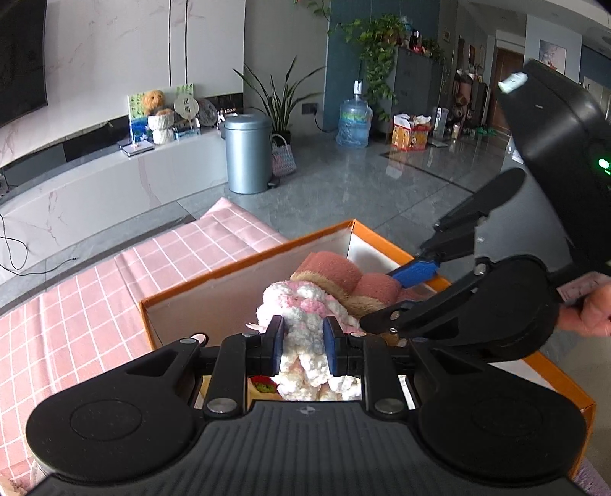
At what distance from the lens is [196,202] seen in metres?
1.395

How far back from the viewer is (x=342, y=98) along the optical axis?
2178 mm

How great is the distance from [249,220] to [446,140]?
3346mm

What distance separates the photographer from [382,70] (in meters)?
2.040

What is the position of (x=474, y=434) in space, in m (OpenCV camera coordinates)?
(0.037, 0.039, 0.045)

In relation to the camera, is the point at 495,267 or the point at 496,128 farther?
the point at 496,128

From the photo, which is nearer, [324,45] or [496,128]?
[324,45]

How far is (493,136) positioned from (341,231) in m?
5.759

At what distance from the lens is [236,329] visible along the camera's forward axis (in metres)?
0.257

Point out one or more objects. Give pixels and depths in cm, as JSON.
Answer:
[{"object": "pink checked cloth", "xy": [76, 305], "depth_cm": 29.9}, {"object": "open orange-rimmed box", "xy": [244, 263], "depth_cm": 22.2}, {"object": "sponge", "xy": [344, 275], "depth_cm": 21.7}, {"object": "grey bin", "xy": [248, 153], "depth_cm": 134.6}]

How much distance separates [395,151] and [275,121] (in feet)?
3.778

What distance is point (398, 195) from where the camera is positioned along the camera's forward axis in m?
1.564

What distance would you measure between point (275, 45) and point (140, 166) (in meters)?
1.217

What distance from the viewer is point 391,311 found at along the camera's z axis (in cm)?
17.3

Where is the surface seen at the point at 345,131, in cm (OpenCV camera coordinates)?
(32.2, -102.9, 222.0)

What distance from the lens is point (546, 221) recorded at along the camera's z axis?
0.313ft

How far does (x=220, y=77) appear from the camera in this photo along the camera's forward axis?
1.428 metres

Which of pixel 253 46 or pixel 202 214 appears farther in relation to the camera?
pixel 253 46
